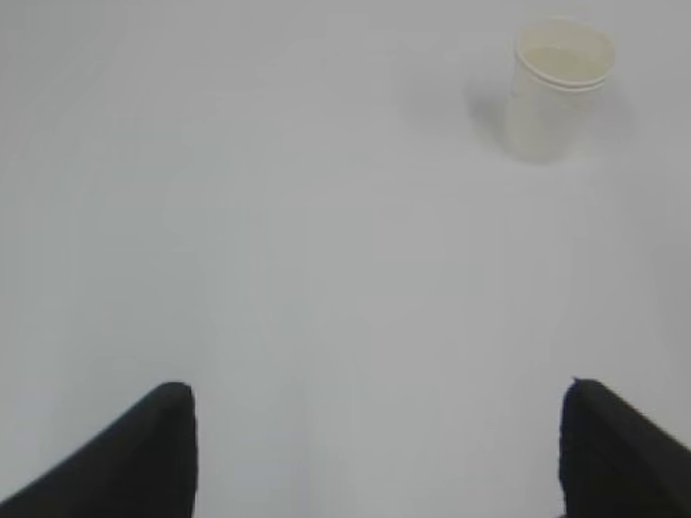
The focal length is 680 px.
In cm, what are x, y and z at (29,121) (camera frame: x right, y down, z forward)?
(-22.9, -10.0, 50.6)

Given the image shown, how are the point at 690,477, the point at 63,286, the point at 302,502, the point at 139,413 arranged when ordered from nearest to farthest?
1. the point at 690,477
2. the point at 139,413
3. the point at 302,502
4. the point at 63,286

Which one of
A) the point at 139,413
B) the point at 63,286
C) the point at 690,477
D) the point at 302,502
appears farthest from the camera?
the point at 63,286

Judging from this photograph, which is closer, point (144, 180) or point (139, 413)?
point (139, 413)

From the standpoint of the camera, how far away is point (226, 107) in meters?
0.524

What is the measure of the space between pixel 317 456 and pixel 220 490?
0.052 metres

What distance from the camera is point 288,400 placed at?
38.3cm

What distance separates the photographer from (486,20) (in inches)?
23.82

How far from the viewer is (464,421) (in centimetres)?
37.9

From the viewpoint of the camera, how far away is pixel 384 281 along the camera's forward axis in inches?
17.07

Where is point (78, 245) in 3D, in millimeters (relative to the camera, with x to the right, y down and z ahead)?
(-170, -8, 441)

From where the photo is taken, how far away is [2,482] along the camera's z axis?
353 mm

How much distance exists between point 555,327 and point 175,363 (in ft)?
0.751

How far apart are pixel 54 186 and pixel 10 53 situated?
6.06 inches

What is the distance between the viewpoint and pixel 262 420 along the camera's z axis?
376 mm

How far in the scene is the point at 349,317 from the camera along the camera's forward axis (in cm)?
41.7

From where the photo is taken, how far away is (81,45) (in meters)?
0.560

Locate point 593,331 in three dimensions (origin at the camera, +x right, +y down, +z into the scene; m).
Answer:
(0.153, 0.045, 0.416)

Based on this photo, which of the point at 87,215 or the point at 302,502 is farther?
the point at 87,215

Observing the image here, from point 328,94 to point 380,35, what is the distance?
0.089 metres

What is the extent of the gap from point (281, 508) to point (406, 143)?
0.279 metres

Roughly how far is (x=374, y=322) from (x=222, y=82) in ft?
0.808
